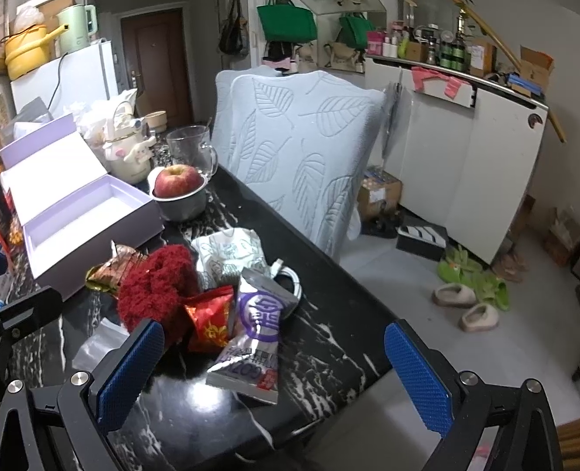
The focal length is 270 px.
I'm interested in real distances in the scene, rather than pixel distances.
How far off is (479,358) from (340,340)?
109.0 centimetres

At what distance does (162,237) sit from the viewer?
38.4 cm

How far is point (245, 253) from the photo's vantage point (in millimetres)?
297

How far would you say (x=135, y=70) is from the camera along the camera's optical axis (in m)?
2.796

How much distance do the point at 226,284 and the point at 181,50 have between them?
4.111 metres

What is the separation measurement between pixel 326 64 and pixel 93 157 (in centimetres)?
228.3

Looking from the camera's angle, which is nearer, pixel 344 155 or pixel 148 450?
pixel 148 450

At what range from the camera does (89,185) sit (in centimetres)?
43.4

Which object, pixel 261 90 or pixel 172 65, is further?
pixel 172 65

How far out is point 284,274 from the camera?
319mm

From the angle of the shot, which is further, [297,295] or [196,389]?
[297,295]

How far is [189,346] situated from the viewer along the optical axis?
0.234m

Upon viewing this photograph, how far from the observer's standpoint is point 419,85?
1.136 metres

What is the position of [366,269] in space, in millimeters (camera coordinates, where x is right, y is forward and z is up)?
(398, 1349, -176)

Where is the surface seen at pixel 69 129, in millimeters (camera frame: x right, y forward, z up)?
(-556, 474, 278)

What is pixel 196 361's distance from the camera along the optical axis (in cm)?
23.1

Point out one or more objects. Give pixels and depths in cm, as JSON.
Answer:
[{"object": "pale printed pouch", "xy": [230, 251], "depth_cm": 30.0}, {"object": "open lilac box", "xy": [84, 218], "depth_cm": 42.6}, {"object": "silver-purple pouch", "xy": [254, 336], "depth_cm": 21.2}, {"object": "red packet", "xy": [210, 319], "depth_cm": 22.3}]

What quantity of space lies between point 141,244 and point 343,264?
1.146m
